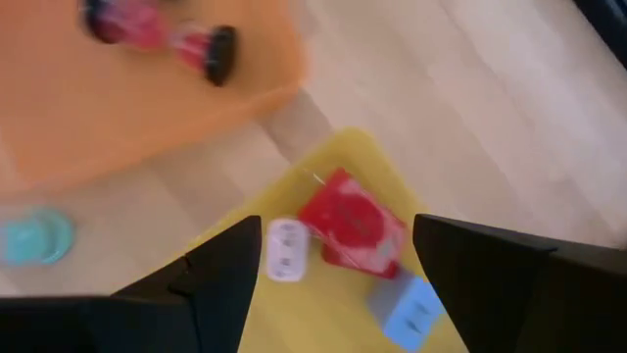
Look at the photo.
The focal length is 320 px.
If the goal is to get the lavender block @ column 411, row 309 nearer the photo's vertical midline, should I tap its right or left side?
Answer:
Right.
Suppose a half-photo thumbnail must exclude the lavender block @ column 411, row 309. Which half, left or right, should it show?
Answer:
Left.
